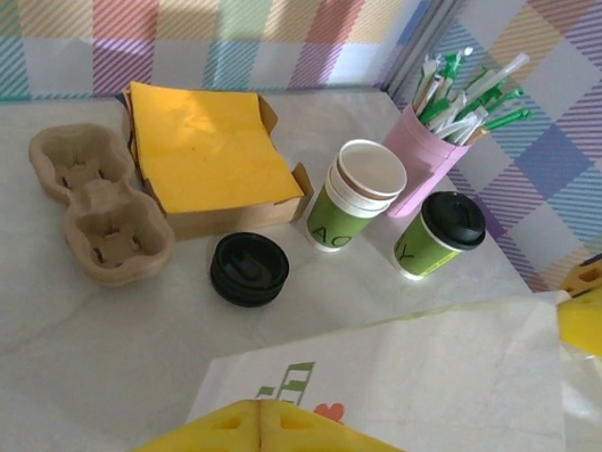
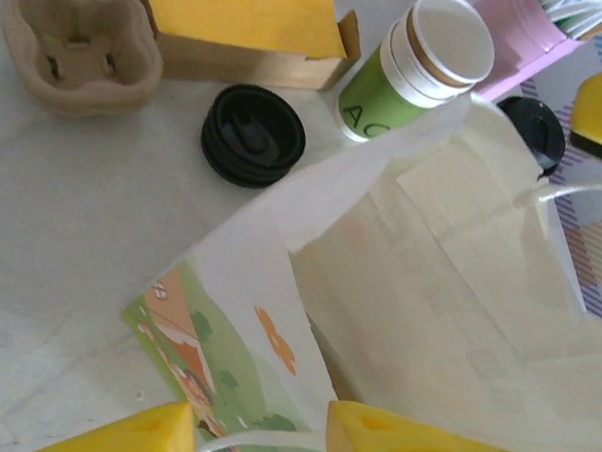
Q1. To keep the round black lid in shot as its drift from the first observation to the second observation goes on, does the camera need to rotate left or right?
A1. left

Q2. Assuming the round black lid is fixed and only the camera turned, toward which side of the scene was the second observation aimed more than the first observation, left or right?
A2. right

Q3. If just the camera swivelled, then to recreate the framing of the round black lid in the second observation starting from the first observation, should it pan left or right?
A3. right

